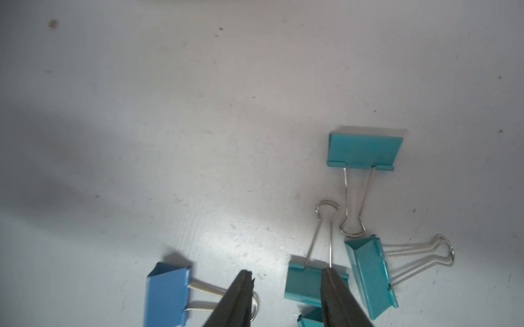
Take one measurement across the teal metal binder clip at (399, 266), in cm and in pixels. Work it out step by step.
Real span ≈ 7.9 cm
Edge pixels: (356, 281), (453, 249)
Span in the image = √((453 - 356)² + (281 - 249)²) = 102 px
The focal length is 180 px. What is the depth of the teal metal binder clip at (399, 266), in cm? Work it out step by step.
Distance from the camera = focal length × real span / span in the image = 180 × 7.9 / 102 = 13.9 cm
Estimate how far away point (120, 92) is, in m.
0.171
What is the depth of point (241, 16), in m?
0.159
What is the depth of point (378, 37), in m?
0.147
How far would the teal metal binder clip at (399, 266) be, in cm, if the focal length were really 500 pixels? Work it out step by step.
Distance from the camera = focal length × real span / span in the image = 500 × 7.9 / 102 = 38.7 cm
